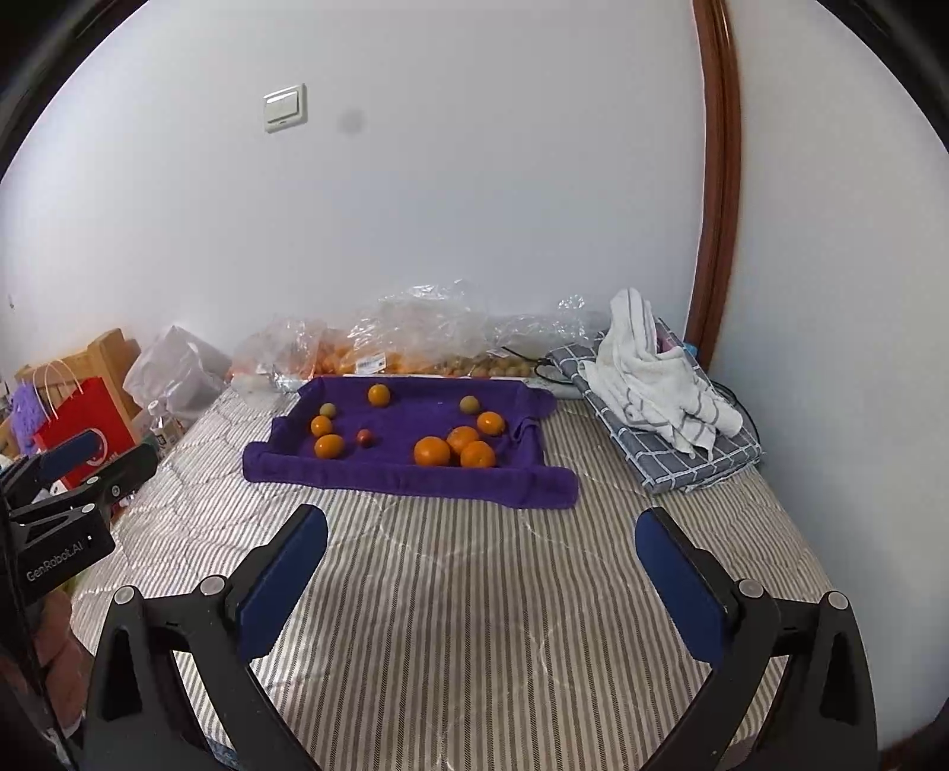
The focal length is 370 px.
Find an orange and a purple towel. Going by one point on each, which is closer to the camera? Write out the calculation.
Orange: pixel (433, 451), depth ≈ 41.2 cm
Purple towel: pixel (423, 408), depth ≈ 54.5 cm
Depths: 41.2 < 54.5
Closer: orange
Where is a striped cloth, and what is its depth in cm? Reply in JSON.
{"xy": [456, 636], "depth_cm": 25.8}
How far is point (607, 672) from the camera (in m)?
0.221
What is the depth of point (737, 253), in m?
0.524
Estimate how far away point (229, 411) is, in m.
0.545
